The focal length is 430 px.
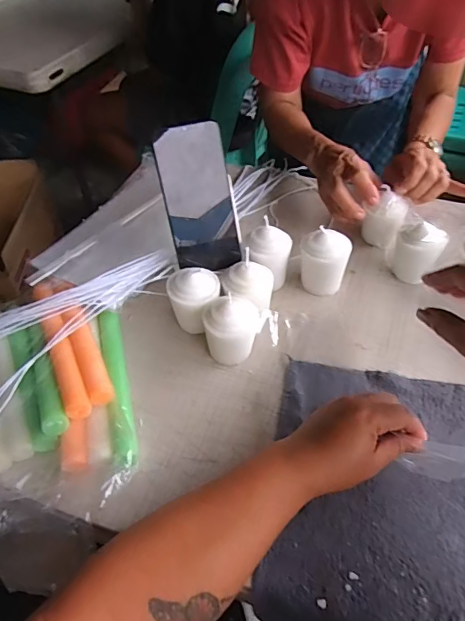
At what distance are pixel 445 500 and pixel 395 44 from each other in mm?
652

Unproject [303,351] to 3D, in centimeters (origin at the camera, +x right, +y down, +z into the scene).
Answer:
(8.0, 4.6, 48.5)

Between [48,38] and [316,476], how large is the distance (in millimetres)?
1542

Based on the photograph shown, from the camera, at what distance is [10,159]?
1425 millimetres

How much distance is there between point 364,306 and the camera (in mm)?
529

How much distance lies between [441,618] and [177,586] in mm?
198

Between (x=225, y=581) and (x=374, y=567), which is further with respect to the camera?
(x=374, y=567)

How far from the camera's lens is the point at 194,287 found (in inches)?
18.46

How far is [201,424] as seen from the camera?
1.420 feet

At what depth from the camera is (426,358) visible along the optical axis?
18.79 inches

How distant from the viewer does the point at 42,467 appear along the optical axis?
0.40 metres

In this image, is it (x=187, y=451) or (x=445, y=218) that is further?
(x=445, y=218)

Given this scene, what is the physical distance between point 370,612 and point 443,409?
200mm

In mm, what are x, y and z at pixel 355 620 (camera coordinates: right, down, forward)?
(92, 231, 319)

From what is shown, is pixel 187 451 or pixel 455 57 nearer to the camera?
pixel 187 451

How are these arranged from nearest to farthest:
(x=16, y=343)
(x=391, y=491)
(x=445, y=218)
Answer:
1. (x=391, y=491)
2. (x=16, y=343)
3. (x=445, y=218)

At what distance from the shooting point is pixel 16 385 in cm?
42.5

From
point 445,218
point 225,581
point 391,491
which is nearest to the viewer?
point 225,581

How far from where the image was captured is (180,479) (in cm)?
39.6

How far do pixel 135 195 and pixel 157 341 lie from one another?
0.745 feet

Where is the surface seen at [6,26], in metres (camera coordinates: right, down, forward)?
(-0.689, -0.865, 1.341)

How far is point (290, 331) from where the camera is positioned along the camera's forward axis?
49.9 cm

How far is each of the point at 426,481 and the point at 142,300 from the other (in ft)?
1.19
